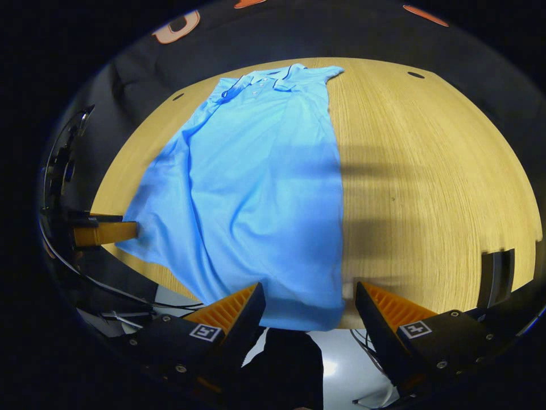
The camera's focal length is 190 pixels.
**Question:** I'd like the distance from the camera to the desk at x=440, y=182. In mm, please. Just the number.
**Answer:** 132

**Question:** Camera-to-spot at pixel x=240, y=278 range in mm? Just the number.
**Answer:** 151

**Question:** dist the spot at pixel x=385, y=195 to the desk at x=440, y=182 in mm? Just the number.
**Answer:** 76

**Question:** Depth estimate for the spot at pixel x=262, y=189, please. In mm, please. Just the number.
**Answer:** 182

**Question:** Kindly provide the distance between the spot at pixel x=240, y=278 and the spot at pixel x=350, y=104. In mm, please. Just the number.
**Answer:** 300

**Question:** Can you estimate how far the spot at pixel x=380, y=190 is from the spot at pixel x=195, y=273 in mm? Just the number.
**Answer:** 205

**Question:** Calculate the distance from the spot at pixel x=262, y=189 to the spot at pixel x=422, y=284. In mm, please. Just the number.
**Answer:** 182

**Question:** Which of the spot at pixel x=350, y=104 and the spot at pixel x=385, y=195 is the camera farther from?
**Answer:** spot at pixel x=350, y=104

